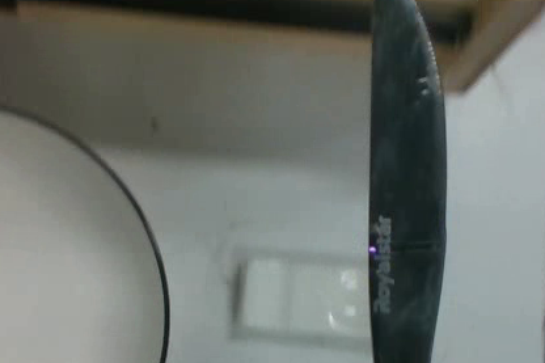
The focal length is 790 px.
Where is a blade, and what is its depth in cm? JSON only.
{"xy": [406, 245], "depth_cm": 17.6}
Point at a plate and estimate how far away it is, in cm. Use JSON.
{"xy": [11, 307], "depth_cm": 34.7}
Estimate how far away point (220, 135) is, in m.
0.36
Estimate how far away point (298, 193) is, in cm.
36.0
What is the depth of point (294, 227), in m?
0.36
